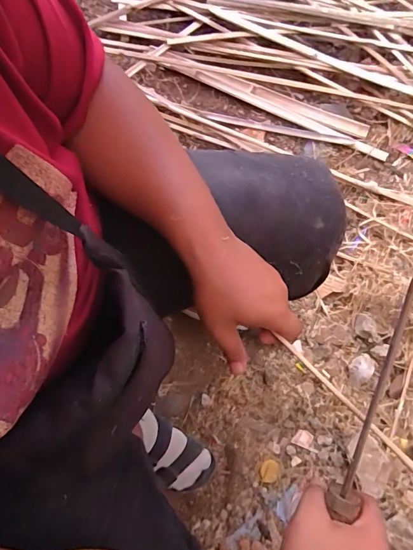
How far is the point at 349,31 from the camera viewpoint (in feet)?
3.17

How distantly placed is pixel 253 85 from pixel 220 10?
0.689ft

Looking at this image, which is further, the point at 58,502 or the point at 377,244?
the point at 377,244

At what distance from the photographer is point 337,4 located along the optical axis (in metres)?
1.00

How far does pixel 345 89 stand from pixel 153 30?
504 mm

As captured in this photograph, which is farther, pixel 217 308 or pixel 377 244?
pixel 377 244

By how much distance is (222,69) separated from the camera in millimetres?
967

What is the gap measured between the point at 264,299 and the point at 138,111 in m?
0.21

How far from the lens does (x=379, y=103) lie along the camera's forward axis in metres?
0.95

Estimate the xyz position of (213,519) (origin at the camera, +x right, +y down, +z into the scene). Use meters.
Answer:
(0.014, 0.459, 0.731)

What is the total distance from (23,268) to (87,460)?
18.5 centimetres

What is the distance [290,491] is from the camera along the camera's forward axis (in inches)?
28.60

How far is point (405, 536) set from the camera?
0.66 metres

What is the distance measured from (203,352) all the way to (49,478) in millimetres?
471

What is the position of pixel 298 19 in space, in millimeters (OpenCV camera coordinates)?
(232, -648, 987)

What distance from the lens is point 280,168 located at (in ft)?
1.39

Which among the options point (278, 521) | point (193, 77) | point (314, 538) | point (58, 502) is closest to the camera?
point (314, 538)

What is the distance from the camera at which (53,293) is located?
1.109 ft

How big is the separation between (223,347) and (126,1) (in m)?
1.01

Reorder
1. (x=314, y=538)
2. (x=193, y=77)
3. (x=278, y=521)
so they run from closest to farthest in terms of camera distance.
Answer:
(x=314, y=538) → (x=278, y=521) → (x=193, y=77)

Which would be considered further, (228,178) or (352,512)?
(228,178)

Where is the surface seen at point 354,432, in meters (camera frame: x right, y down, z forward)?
(0.281, 0.299, 0.740)

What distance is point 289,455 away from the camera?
744mm
